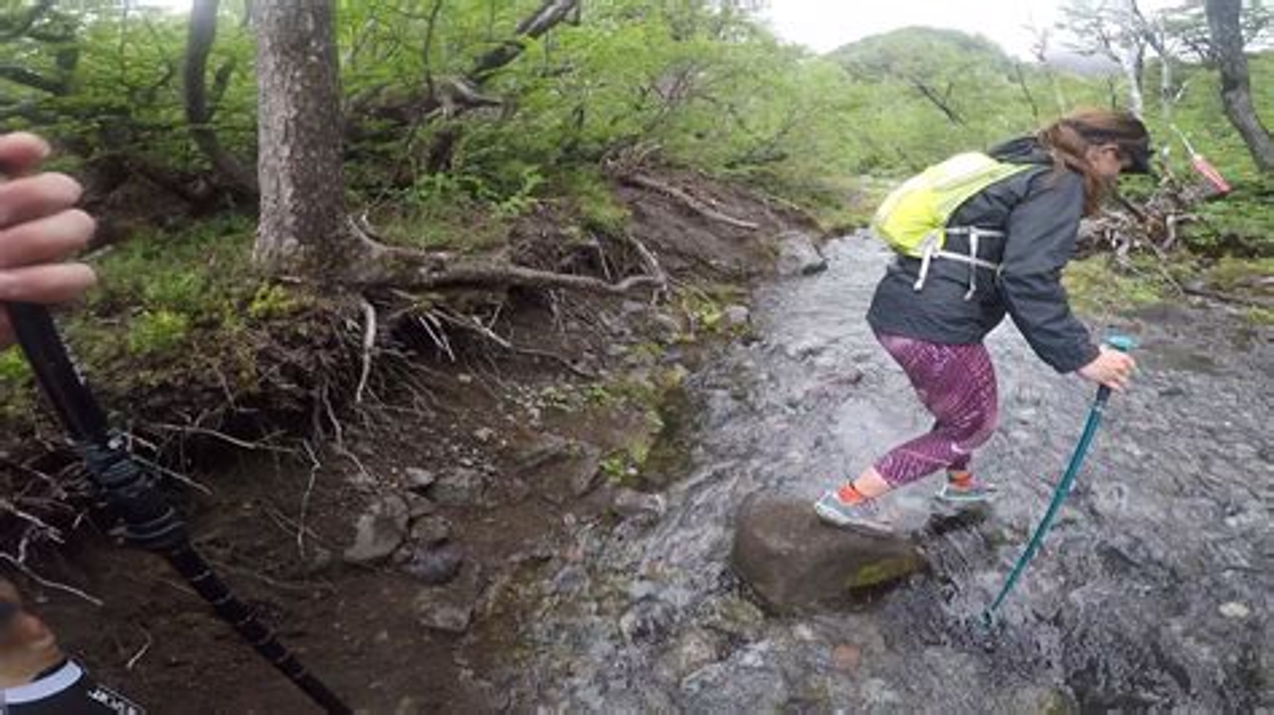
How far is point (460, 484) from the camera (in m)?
4.457
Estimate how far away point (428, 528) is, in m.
4.154
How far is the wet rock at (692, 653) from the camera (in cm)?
370.3
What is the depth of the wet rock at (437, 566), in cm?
399.2
